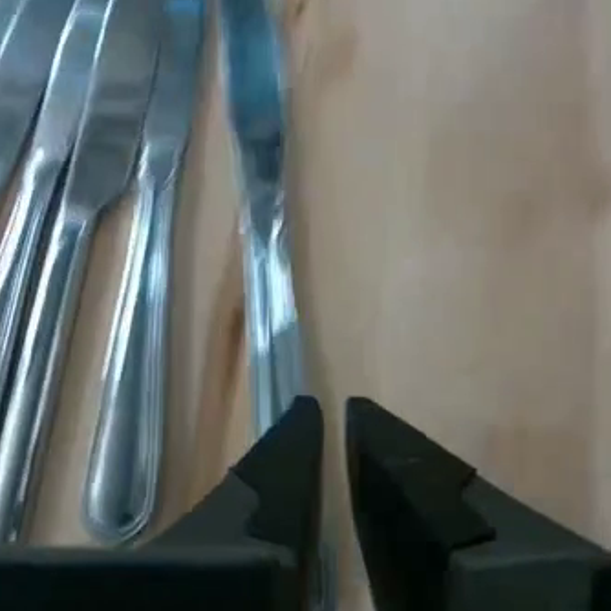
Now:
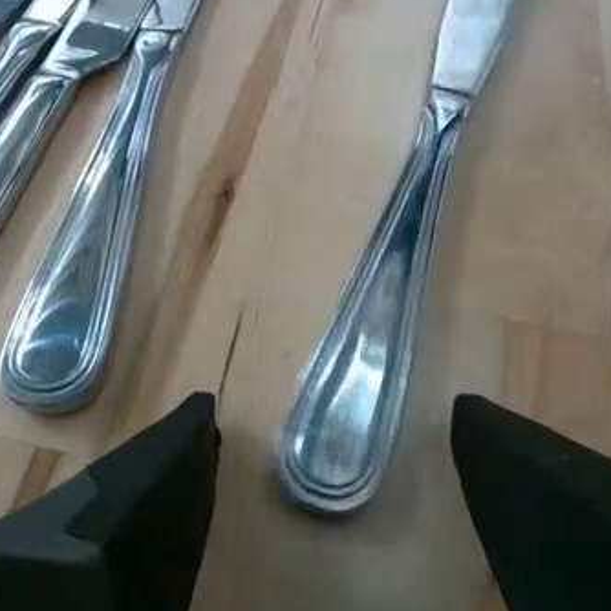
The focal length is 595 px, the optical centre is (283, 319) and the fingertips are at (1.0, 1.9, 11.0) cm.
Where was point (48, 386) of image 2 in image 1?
[119, 531]
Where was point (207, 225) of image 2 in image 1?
[225, 359]
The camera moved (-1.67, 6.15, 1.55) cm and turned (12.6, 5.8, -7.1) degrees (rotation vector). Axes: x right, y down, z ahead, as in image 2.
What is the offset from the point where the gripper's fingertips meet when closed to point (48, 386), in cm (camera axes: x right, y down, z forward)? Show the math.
In image 1: (119, 531)
Lens distortion: small
Without the rotation = (119, 531) rotated by (-12.6, -5.8, 7.1) degrees = (-9, 675)
Disparity in y = 675 − 386 = 289 px
Pixels from centre = 675 − 319 = 356 px
Depth = (focal length × move down − pixels from centre × move ahead) / disparity = (595 × 6.15 − 356 × 1.55) / 289 = (3659.25 − 551.8) / 289 = 3107.45 / 289 = 10.8 cm
Right of the camera = (x − centre x) × depth / focal length = (48 − 283) × 10.8 / 595 = -4.3 cm
Down from the camera = (y − centre y) × depth / focal length = (386 − 319) × 10.8 / 595 = 1.2 cm
From the fingertips = (right, down, depth) − fingertips = (-4.3, 1.2, 10.8) − (1.0, 1.9, 11.0) = (-5.3, -0.7, -0.2) cm
Between the fingers? no
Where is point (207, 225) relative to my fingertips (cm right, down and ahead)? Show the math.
In image 1: (225, 359)
Lens distortion: small
Without the rotation = (225, 359) rotated by (-12.6, -5.8, 7.1) degrees = (147, 484)
Disparity in y = 484 − 225 = 259 px
Pixels from centre = 484 − 319 = 165 px
Depth = (focal length × move down − pixels from centre × move ahead) / disparity = (595 × 6.15 − 165 × 1.55) / 259 = (3659.25 − 255.75) / 259 = 3403.5 / 259 = 13.1 cm
Right of the camera = (x − centre x) × depth / focal length = (207 − 283) × 13.1 / 595 = -1.7 cm
Down from the camera = (y − centre y) × depth / focal length = (225 − 319) × 13.1 / 595 = -2.1 cm
From the fingertips = (right, down, depth) − fingertips = (-1.7, -2.1, 13.1) − (1.0, 1.9, 11.0) = (-2.7, -4.0, 2.1) cm
Between the fingers? no
